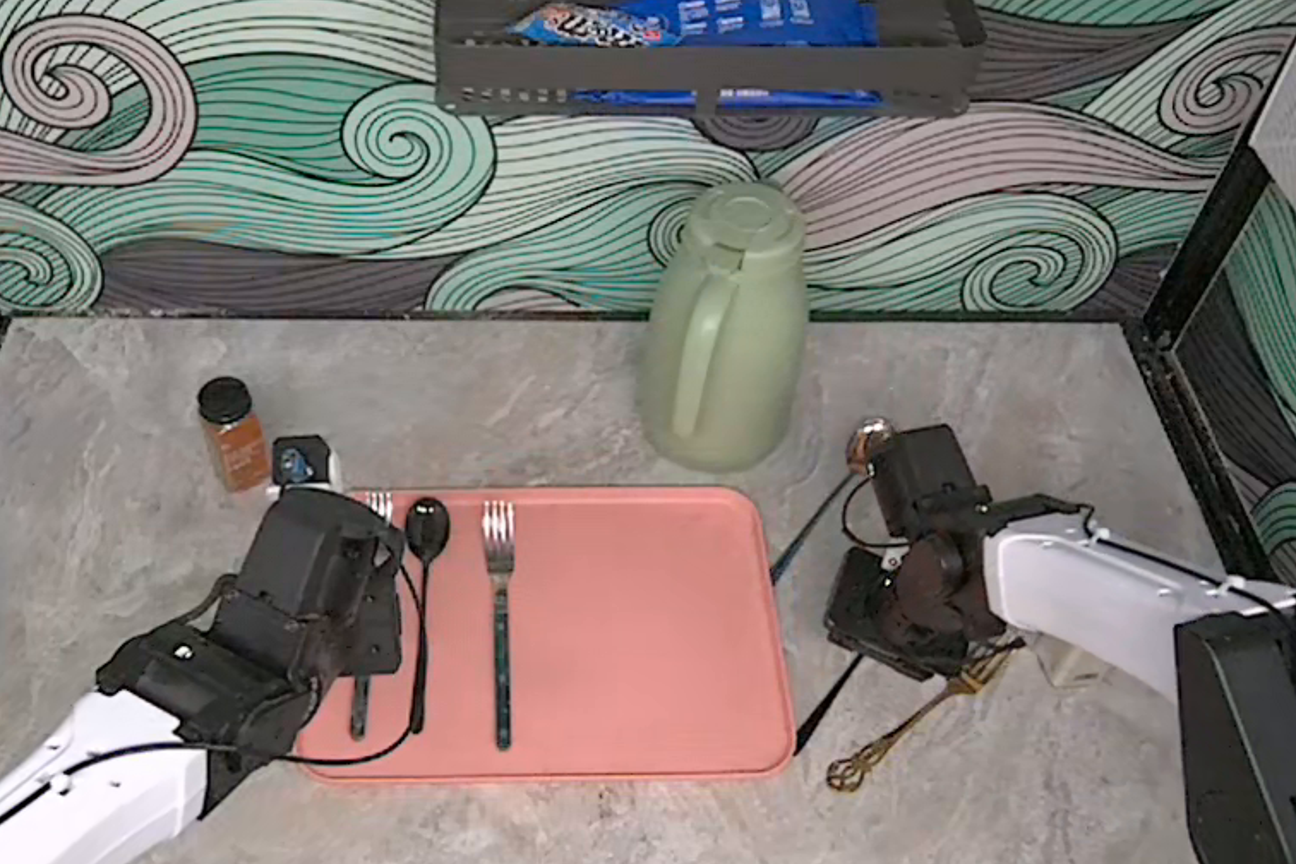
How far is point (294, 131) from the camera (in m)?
1.117
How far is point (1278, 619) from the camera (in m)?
0.543
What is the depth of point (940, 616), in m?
0.807
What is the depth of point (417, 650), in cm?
98.6
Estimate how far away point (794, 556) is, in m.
1.061
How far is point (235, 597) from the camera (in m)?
0.634
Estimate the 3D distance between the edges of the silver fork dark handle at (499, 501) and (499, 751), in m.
0.216
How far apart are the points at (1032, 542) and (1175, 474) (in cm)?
53.9
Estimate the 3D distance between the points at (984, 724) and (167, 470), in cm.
72.1
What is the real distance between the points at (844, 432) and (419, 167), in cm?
46.1
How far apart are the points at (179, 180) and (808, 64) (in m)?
0.583
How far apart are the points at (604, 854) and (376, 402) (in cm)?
47.4
